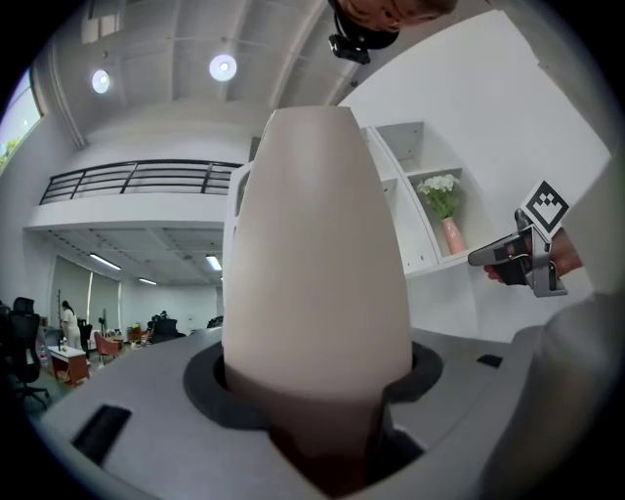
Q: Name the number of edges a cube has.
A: Twelve edges
Q: Which of the spot at pixel [359, 268] and the spot at pixel [228, 234] is at the greater distance from the camera?
A: the spot at pixel [228, 234]
Q: how far away is the point at pixel [317, 263] from the camera in this shot
[millimeters] Roughly is fine. Write numbers in words.
A: seventy-seven millimetres
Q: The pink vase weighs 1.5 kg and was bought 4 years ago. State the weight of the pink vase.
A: The pink vase weighs 1.5 kg.
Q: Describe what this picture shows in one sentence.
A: A fisheye view from a gripper shows a large pale tapered shape in front of a bright indoor space with a balcony, white shelves holding a vase of flowers, and a hand holding a device with a black-and-white marker.
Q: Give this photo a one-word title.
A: Indoors
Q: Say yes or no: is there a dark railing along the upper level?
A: Yes, there is.
